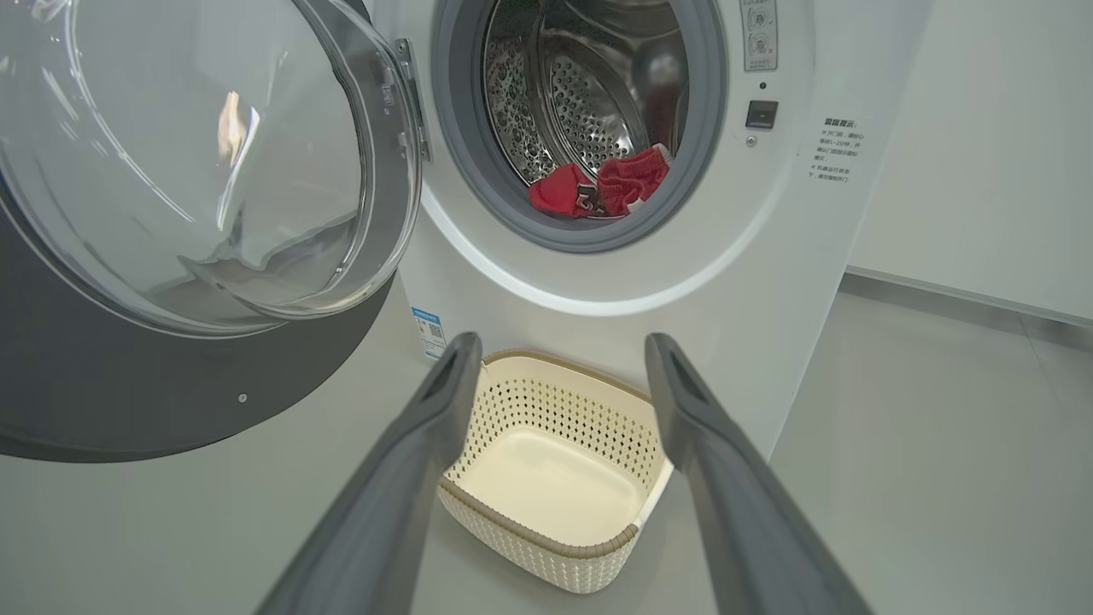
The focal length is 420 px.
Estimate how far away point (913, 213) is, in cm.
74.8
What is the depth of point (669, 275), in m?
0.430
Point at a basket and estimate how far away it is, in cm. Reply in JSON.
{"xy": [556, 479], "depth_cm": 54.4}
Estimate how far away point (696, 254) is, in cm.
40.5
